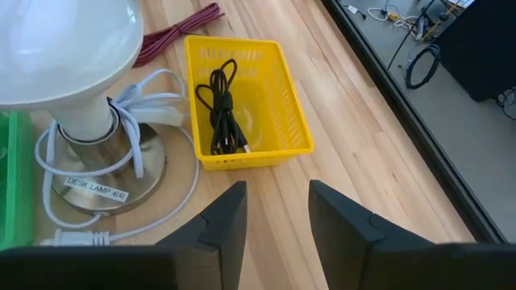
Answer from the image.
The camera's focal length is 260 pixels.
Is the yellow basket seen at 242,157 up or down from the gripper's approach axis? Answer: down
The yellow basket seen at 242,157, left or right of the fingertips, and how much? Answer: left 1 inch
